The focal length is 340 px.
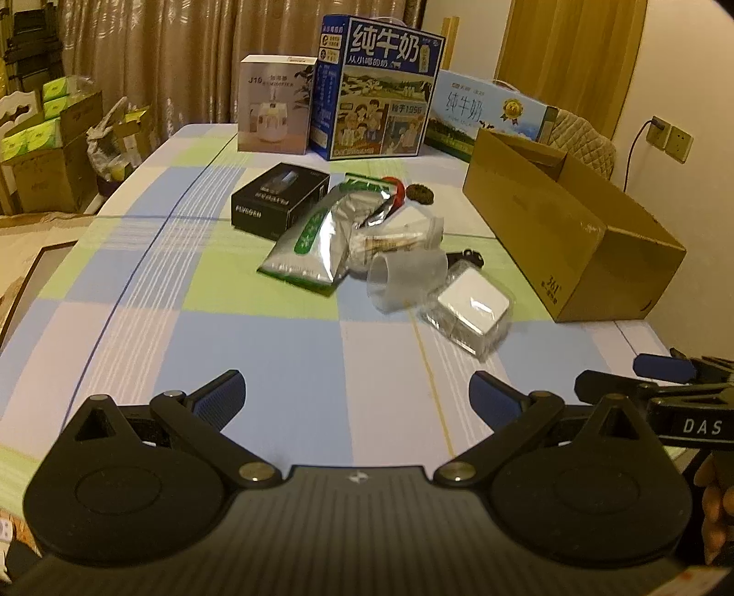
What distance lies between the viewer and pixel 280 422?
22.0 centimetres

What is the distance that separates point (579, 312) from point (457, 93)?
575mm

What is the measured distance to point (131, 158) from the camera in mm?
903

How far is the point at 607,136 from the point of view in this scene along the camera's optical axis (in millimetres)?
809

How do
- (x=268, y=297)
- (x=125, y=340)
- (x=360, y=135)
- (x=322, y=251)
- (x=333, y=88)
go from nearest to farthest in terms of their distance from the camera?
(x=125, y=340) < (x=268, y=297) < (x=322, y=251) < (x=333, y=88) < (x=360, y=135)

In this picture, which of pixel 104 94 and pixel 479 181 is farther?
pixel 104 94

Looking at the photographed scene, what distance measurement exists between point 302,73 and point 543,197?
433 millimetres

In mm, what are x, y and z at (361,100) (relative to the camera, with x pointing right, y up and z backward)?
(6, 337, -542)

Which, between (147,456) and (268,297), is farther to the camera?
(268,297)

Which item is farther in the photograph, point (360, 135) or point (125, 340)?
point (360, 135)

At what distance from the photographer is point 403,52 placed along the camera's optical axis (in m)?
0.508

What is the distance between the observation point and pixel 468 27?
31.10 inches

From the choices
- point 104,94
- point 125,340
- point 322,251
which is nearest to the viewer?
point 125,340

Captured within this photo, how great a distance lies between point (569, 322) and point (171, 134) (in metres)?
1.772

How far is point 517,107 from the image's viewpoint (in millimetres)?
586

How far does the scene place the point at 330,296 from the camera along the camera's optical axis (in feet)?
1.070

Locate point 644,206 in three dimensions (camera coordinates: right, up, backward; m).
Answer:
(0.854, 0.252, -0.733)

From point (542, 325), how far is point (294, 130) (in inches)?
20.23

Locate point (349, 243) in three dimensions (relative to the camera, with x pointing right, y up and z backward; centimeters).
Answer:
(-0.9, 4.9, -35.6)

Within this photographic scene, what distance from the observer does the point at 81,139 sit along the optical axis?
31.44 inches

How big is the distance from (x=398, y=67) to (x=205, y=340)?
555mm

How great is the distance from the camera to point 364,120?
1.879ft

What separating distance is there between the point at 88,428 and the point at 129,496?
3.5cm
